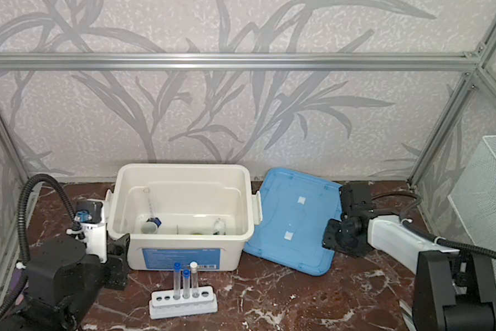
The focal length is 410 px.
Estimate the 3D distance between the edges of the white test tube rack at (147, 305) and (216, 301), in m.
0.160
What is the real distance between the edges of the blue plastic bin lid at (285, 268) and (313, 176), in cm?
34.0
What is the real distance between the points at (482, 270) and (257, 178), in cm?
77.8
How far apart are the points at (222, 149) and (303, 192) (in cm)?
27.7
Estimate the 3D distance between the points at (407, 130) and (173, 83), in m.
0.676
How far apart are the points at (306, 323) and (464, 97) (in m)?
0.697
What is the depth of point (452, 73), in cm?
101.8
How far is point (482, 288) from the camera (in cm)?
55.5
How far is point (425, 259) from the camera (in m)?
0.562
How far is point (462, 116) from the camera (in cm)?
106.9
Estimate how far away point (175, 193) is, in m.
1.072
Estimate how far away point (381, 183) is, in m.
1.261
